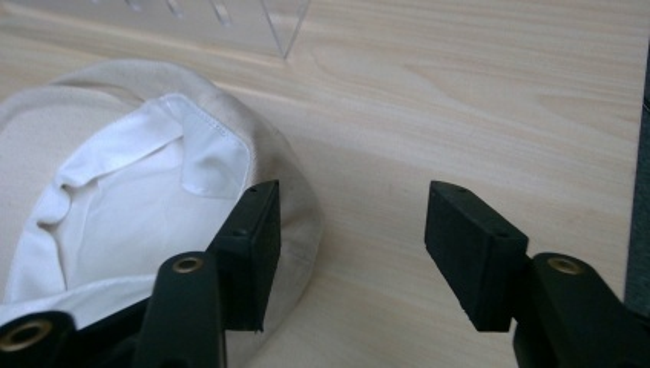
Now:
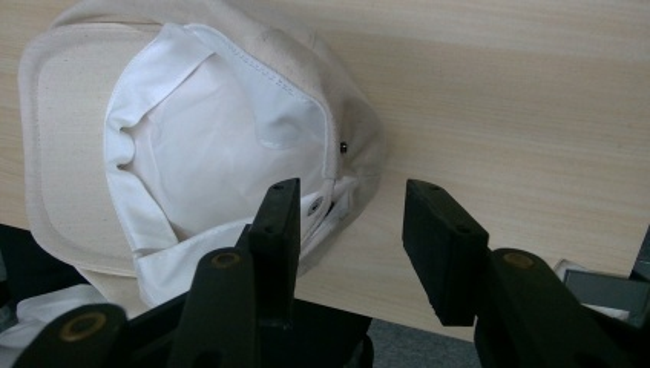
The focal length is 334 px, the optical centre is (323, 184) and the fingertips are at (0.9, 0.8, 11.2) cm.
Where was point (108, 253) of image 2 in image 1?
out of view
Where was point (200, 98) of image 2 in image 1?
[156, 172]
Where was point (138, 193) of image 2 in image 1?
[47, 259]
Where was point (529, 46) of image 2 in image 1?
[470, 174]
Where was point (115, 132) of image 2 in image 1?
[55, 189]
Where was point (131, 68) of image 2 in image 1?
[101, 134]
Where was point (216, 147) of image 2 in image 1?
[156, 223]
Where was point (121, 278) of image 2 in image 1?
out of view
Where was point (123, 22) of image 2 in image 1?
[110, 92]
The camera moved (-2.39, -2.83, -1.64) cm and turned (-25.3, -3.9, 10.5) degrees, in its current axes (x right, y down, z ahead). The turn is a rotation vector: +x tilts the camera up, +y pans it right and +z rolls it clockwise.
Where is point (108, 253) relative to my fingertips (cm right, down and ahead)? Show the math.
Match in image 1: out of view, so can't triangulate
Depth by eye: about 25.6 cm
Right of the camera: about -16.7 cm
Down from the camera: about 5.3 cm
Offset = (right, down, depth) - fingertips = (-16.7, 5.3, 25.6) - (0.9, 0.8, 11.2) = (-17.6, 4.5, 14.4) cm
If I closed now, would that point be between the fingertips? no
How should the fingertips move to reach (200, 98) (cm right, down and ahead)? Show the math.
Match in image 1: (156, 172)
Lens distortion: small
With the camera's turn undone = (156, 172) rotated by (25.3, 3.9, -10.5) degrees = (155, 48)
Shift in y = 48 - 98 = -50 px
Pixels from centre = 48 - 184 = -136 px
Depth = (focal length * move down - pixels from centre * move ahead) / shift = (334 * (-2.83) - (-136) * (-1.64)) / (-50) = (-945.22 - 223.04) / (-50) = -1168.26 / (-50) = 23.4 cm
Right of the camera = (x - centre x) * depth / focal length = (200 - 323) * 23.4 / 334 = -8.6 cm
Down from the camera = (y - centre y) * depth / focal length = (98 - 184) * 23.4 / 334 = -6.0 cm
Offset = (right, down, depth) - fingertips = (-8.6, -6.0, 23.4) - (0.9, 0.8, 11.2) = (-9.5, -6.8, 12.2) cm
If I closed now, would that point be between the fingertips? no
